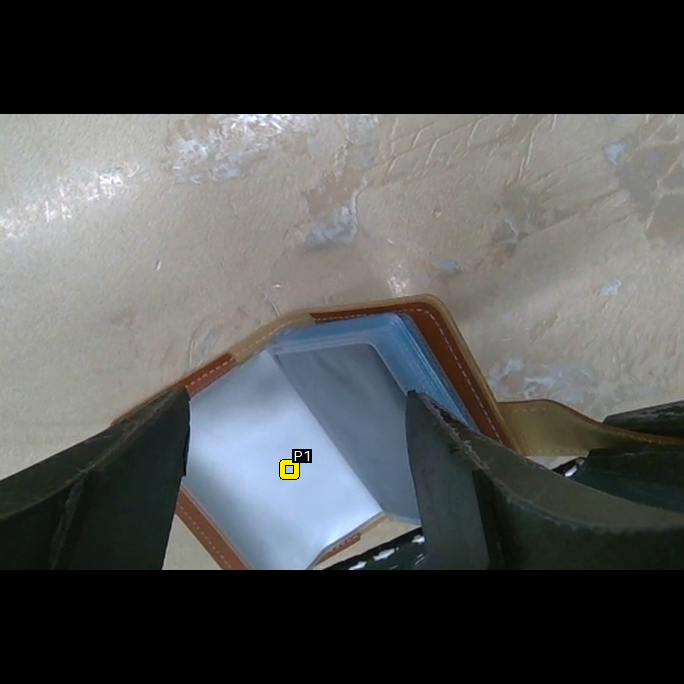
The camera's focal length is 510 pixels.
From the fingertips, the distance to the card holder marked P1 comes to 70 mm.
